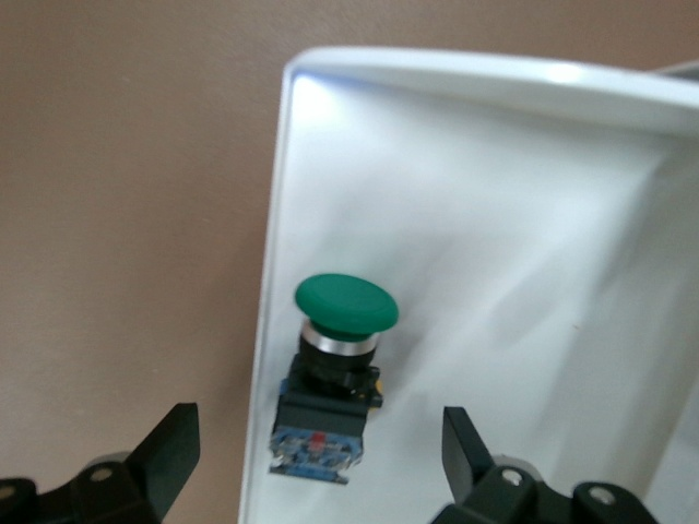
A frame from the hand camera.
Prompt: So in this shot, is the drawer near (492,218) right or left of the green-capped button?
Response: Right.

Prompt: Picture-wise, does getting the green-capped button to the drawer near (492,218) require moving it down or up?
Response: Up.

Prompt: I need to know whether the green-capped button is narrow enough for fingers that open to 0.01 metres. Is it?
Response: No.

